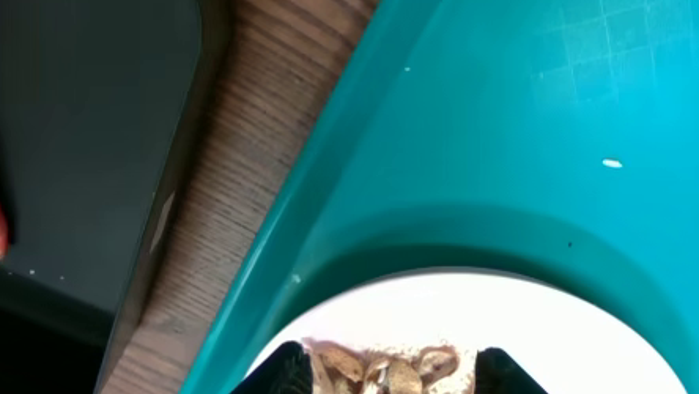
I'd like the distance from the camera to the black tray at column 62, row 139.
7.9 inches
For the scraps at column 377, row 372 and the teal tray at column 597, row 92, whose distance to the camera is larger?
the scraps
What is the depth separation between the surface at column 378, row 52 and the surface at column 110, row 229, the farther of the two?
1.9 inches
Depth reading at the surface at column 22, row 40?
7.5 inches
